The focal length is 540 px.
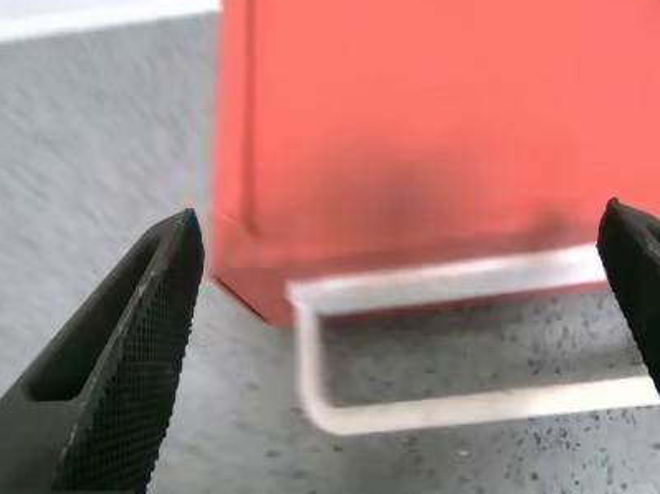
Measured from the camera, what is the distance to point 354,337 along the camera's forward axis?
247mm

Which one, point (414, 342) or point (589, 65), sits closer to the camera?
point (589, 65)

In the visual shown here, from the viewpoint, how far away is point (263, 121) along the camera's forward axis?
21.7 cm

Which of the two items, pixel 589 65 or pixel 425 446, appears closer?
pixel 589 65

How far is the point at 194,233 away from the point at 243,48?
0.139 m

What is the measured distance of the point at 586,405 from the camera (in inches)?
6.99

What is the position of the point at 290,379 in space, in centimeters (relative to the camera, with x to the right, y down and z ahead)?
(-1.8, 6.0, 24.5)

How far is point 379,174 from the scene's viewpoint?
0.195 m

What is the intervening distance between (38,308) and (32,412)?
0.240m

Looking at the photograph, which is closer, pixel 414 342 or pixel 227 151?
pixel 227 151

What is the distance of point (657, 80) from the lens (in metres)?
0.190

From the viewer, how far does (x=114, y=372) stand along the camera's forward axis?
0.078 m

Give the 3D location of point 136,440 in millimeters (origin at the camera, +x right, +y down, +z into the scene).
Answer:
(-30, 30, 84)

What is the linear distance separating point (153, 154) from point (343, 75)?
5.68 inches

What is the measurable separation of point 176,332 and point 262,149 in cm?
12.0

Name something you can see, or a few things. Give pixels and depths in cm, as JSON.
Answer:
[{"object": "salmon-red drawer", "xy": [485, 116], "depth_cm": 19.7}]

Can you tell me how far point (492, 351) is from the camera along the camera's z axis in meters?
0.233

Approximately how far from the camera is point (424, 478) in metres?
0.217
